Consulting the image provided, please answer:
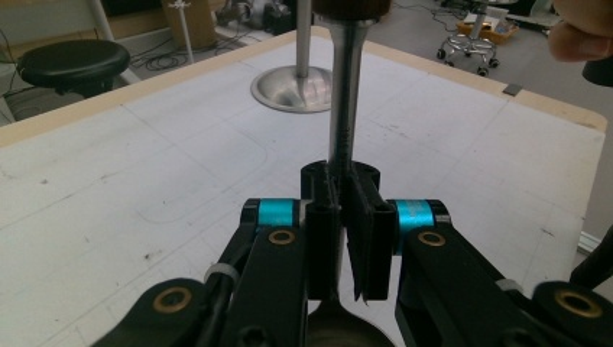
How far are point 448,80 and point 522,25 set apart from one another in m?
3.06

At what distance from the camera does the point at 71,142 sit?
1.162 ft

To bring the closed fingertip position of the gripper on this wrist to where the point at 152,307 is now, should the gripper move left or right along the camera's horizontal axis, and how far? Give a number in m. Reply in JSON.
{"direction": "left", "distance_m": 0.036}

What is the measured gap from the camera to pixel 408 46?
2362mm

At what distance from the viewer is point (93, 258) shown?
0.25m

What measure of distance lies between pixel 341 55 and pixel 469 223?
0.835ft

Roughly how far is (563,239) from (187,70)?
20.99 inches

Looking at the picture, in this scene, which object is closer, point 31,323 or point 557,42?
point 557,42

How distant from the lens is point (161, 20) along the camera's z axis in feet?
7.44

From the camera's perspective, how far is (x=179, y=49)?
2.16 metres

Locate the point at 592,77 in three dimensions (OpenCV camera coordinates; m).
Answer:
(0.136, -0.046, 0.149)

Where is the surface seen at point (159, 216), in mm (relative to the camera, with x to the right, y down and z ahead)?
(-131, 38, 280)

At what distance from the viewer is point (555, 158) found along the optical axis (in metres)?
0.36

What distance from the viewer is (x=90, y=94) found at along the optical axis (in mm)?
1045

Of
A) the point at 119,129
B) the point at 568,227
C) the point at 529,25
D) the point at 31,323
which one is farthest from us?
the point at 529,25

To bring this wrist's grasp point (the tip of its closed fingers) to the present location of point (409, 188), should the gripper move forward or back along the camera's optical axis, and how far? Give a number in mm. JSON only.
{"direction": "forward", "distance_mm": 203}

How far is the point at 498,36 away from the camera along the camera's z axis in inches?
93.04

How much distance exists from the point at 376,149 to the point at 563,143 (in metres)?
0.24

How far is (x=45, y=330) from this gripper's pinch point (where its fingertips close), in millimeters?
225

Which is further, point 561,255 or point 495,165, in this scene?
point 495,165

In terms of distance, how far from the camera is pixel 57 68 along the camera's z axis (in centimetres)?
95.9

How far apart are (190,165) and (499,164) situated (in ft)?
1.12

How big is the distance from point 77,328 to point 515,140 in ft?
1.54

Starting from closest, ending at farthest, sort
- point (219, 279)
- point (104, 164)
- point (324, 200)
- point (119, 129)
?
point (219, 279), point (324, 200), point (104, 164), point (119, 129)

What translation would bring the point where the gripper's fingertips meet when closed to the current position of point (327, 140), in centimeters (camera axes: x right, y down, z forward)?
(1.5, -4.6, 25.8)

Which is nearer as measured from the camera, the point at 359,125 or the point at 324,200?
the point at 324,200

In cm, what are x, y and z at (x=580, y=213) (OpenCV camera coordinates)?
(26.4, 3.8, 30.0)
